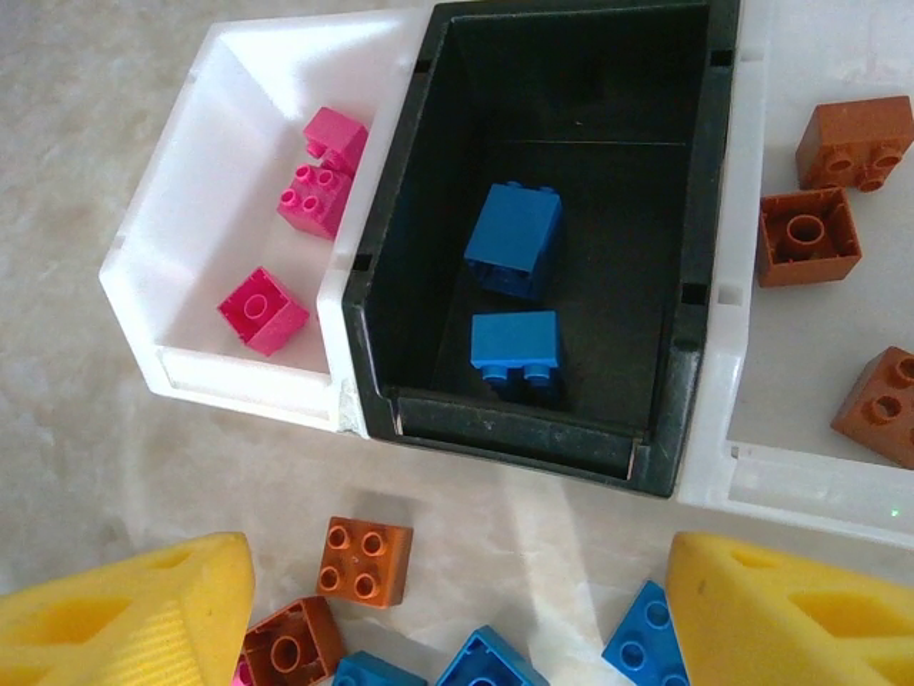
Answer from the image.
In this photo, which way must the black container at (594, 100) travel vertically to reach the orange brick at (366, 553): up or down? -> down
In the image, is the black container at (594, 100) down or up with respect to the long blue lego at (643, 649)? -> up
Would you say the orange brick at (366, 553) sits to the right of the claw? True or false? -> false
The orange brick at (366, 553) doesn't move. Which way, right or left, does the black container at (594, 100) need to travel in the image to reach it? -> left
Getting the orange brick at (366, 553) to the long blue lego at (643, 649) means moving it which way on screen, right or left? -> right
